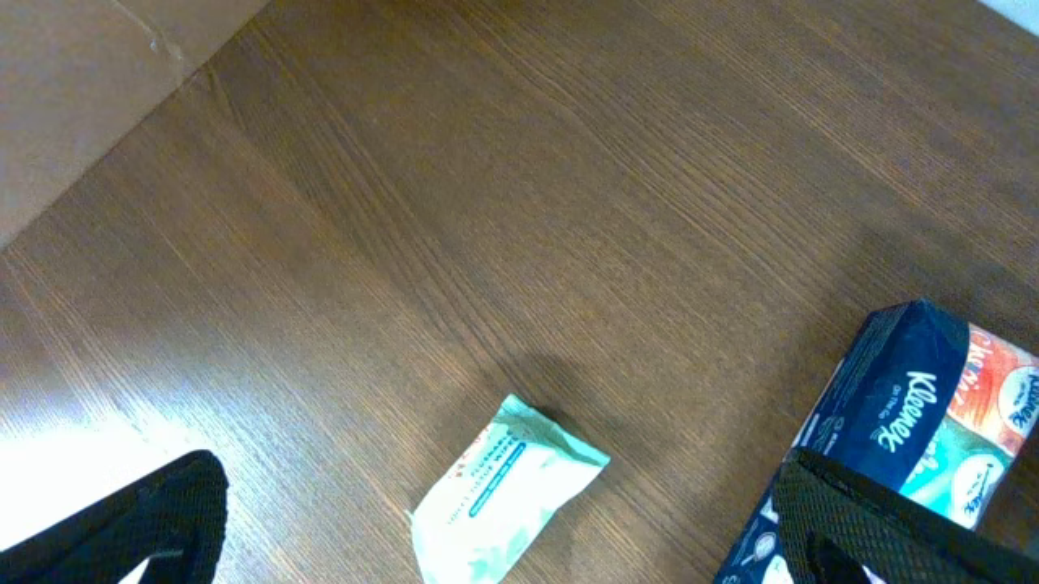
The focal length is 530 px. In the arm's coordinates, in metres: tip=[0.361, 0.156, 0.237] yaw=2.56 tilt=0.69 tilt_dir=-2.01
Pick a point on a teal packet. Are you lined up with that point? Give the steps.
Teal packet: at (525, 468)
Spot straight below the gripper: (558, 436)
Error right in the picture: about -0.018 m
Error up in the picture: about -0.017 m
Picture right, in the arm's axes = (cos(yaw), sin(yaw)) = (cos(2.56), sin(2.56)) = (-0.836, 0.549)
Picture up, in the arm's axes = (-sin(yaw), cos(yaw)) = (-0.549, -0.836)
Move = error right * picture right + error up * picture up = -0.018 * (-0.836, 0.549) + (-0.017) * (-0.549, -0.836) = (0.024, 0.004) m
Goal = tip + move = (0.361, 0.156) + (0.024, 0.004) = (0.385, 0.160) m
Length of the move = sqrt(0.024^2 + 0.004^2) = 0.024 m
Lined up (within 0.02 m)? 0.024 >= 0.02, so no
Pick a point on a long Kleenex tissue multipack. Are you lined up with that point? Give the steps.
Long Kleenex tissue multipack: at (921, 419)
Spot straight below the gripper: (558, 436)
Error right in the picture: about 0.181 m
Error up in the picture: about 0.011 m
Picture right, in the arm's axes = (cos(yaw), sin(yaw)) = (cos(2.56), sin(2.56)) = (-0.836, 0.549)
Picture up, in the arm's axes = (-sin(yaw), cos(yaw)) = (-0.549, -0.836)
Move = error right * picture right + error up * picture up = 0.181 * (-0.836, 0.549) + 0.011 * (-0.549, -0.836) = (-0.157, 0.090) m
Goal = tip + move = (0.361, 0.156) + (-0.157, 0.090) = (0.204, 0.246) m
Length of the move = sqrt((-0.157)^2 + 0.090^2) = 0.181 m
Lined up (within 0.02 m)? 0.181 >= 0.02, so no
